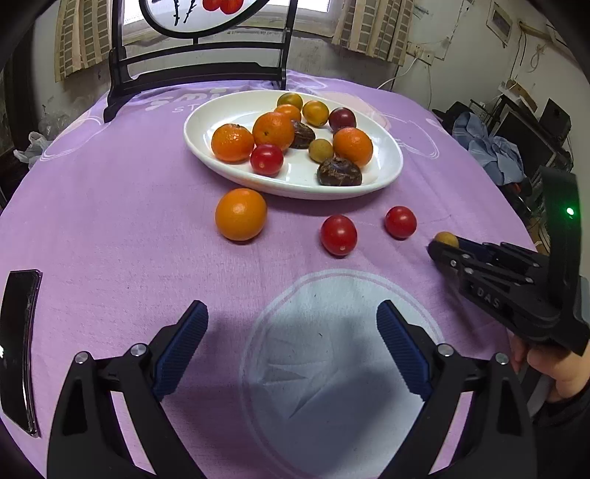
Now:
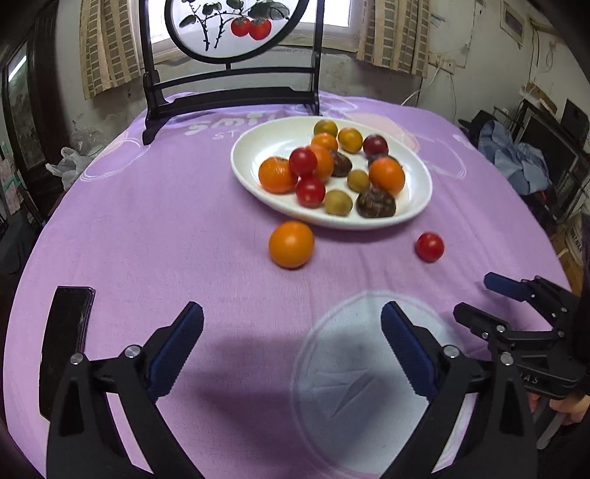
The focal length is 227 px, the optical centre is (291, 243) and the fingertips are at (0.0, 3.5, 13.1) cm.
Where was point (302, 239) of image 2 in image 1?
[252, 208]
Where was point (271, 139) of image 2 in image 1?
[230, 111]
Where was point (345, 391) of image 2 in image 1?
[304, 387]
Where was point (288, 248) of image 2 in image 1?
[236, 219]
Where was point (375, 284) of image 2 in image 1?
[337, 261]
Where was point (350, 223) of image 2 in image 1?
[309, 191]
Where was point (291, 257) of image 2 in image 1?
[239, 229]
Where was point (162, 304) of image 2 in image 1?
[101, 284]
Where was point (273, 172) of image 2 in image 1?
[227, 139]
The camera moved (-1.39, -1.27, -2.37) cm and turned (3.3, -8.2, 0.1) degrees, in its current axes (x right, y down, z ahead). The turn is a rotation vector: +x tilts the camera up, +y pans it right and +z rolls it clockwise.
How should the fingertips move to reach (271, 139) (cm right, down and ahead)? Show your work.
Match in image 1: (230, 111)
Lens distortion: too large to triangulate
Estimated depth ≈ 31.4 cm
Right of the camera ≈ -3.1 cm
Down from the camera ≈ -15.5 cm
From the fingertips = (right, down, depth) − fingertips = (-3.1, -15.5, 31.4) − (0.0, 3.5, 13.1) = (-3.1, -19.0, 18.3) cm
Would closing now pinch that exact spot? no
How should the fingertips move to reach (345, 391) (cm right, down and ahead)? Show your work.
Match in image 1: (304, 387)
Lens distortion: too large to triangulate
Estimated depth ≈ 13.3 cm
Right of the camera ≈ 3.8 cm
Down from the camera ≈ 10.6 cm
From the fingertips = (right, down, depth) − fingertips = (3.8, 10.6, 13.3) − (0.0, 3.5, 13.1) = (3.8, 7.1, 0.2) cm
Would closing now pinch that exact spot? no
